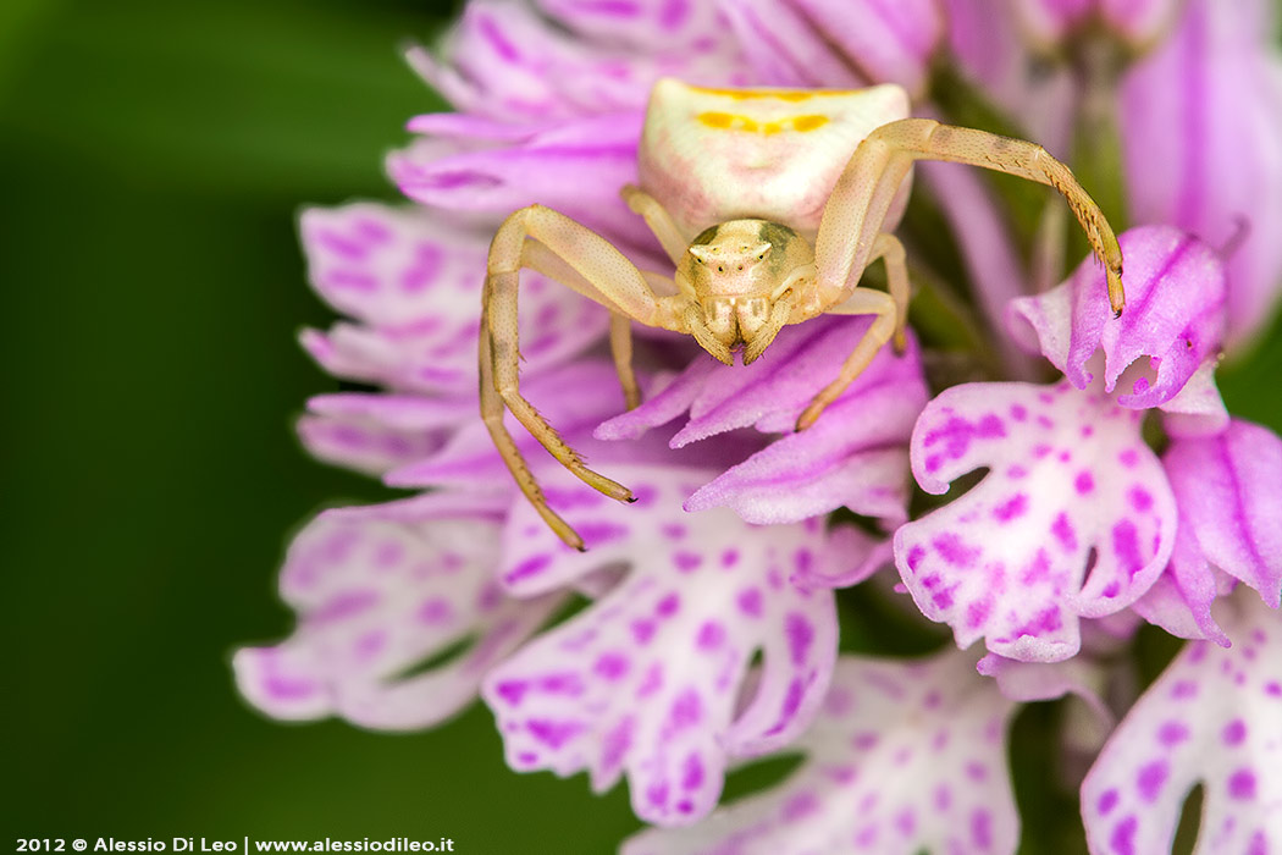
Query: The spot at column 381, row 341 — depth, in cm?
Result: 6.9 centimeters
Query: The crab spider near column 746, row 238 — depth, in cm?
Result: 5.6 centimeters
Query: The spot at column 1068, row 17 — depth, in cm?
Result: 6.8 centimeters
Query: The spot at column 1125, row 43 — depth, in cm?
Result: 6.9 centimeters
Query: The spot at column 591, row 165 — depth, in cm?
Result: 6.3 centimeters
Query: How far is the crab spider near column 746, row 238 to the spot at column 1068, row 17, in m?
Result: 0.017 meters
